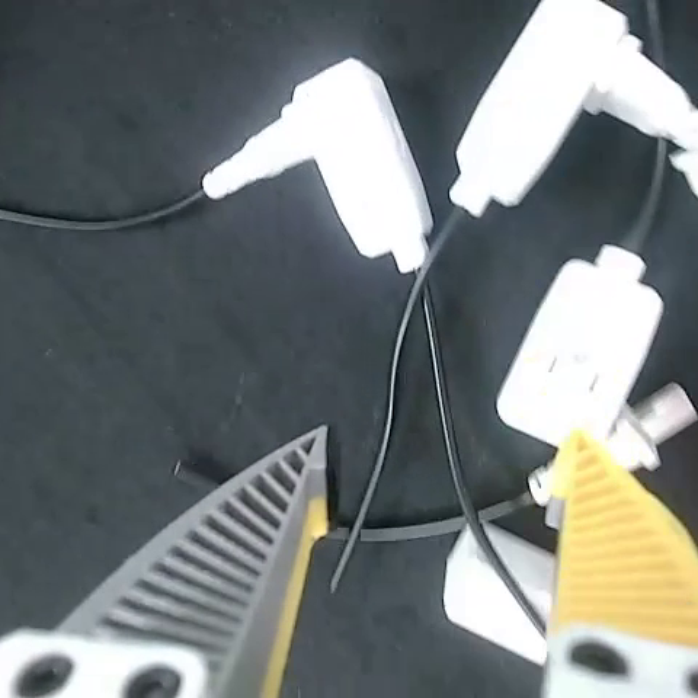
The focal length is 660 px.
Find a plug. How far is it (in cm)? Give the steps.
Position in the image: (585, 345)
Opposite edges: (543, 439), (628, 251)
Size in pixels = sqrt((628 - 543)**2 + (439 - 251)**2) = 206 px
Physical size ~ 5.6 cm
Distance = focal length * physical size / size in pixels = 660 * 5.6 / 206 = 17.9 cm
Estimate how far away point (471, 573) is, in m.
0.194
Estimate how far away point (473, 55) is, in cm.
18.3
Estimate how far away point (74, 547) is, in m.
0.245
